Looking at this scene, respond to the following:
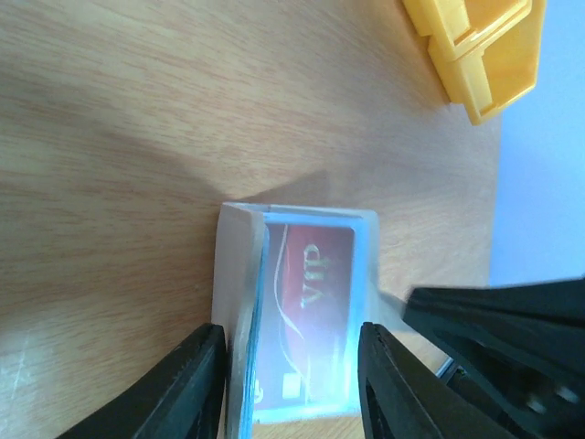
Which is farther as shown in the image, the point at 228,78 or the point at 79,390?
the point at 228,78

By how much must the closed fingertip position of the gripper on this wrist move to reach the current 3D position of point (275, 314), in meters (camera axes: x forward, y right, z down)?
(0.062, -0.007, 0.009)

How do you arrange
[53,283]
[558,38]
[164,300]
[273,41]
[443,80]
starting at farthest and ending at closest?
1. [558,38]
2. [443,80]
3. [273,41]
4. [164,300]
5. [53,283]

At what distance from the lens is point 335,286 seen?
169mm

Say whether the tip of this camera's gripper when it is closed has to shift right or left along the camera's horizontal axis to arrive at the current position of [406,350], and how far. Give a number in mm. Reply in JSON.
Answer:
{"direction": "right", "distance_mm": 24}

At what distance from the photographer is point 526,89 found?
0.362 m

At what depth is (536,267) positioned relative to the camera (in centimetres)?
66.4

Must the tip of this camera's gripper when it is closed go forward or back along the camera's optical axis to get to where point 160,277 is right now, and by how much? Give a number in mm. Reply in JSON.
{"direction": "forward", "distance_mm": 39}

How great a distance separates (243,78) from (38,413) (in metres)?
0.143

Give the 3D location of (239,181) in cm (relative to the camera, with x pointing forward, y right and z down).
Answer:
(16.2, -2.2, -1.6)

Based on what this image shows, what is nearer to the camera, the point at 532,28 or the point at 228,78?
the point at 228,78

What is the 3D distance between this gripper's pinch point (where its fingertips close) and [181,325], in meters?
0.066

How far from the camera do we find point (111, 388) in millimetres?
123

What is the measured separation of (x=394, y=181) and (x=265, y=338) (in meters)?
0.189

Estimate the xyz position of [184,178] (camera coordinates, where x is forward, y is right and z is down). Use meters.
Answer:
(0.139, -0.041, -0.015)

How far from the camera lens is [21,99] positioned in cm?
9.7

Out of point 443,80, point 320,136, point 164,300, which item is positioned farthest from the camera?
point 443,80

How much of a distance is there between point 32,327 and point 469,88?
0.366 metres

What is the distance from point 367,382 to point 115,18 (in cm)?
13.2

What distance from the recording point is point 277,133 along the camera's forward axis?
0.179 meters

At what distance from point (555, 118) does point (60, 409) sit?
791 mm

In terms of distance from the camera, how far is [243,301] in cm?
9.5

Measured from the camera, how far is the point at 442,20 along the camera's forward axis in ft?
0.859

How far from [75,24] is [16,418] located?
0.116m

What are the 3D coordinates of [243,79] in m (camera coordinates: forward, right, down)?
(0.159, -0.021, -0.061)

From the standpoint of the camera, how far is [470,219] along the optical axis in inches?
20.54

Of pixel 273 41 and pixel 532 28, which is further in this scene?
pixel 532 28
